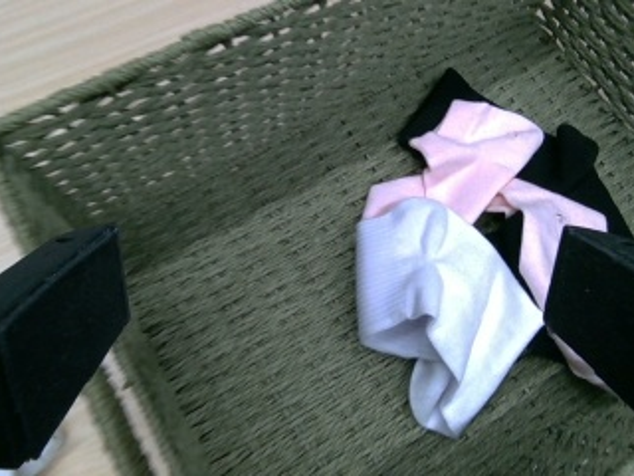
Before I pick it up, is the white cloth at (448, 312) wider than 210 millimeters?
no
